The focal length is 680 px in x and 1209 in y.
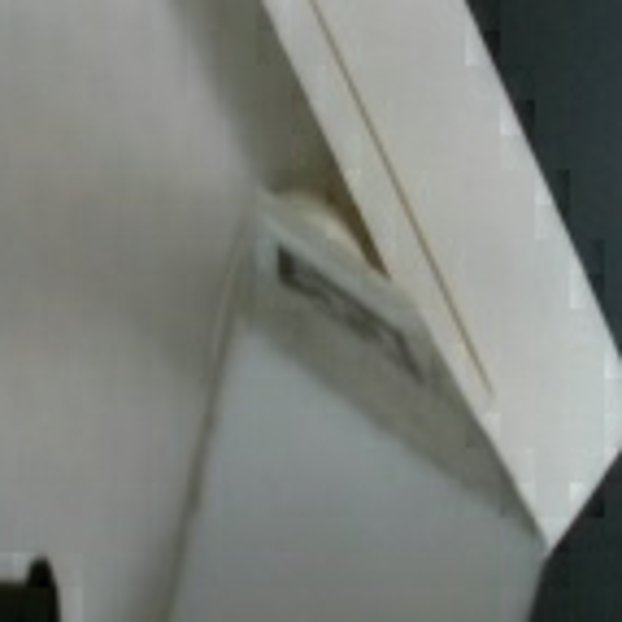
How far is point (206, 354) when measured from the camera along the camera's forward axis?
0.501 feet

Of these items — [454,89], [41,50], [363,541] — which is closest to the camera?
[363,541]

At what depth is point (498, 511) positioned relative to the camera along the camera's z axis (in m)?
0.064

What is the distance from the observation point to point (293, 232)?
0.365 ft

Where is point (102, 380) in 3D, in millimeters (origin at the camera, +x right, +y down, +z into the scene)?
(-46, 9, 153)

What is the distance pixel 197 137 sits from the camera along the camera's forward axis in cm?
14.8

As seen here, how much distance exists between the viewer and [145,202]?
0.149 metres

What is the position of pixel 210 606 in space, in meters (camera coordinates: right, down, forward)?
(-0.009, 0.015, 0.063)

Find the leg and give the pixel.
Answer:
[345,280]

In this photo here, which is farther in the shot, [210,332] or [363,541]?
[210,332]

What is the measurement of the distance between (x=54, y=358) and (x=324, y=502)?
4.19 inches

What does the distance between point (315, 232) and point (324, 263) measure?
18 millimetres

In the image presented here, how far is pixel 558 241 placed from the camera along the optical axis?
126 mm

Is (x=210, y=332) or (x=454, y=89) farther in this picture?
(x=210, y=332)

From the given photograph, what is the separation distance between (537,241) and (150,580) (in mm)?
94

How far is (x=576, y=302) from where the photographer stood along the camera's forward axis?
128 millimetres

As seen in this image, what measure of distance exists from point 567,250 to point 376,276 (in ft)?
0.116

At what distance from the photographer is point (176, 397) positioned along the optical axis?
15.4 centimetres
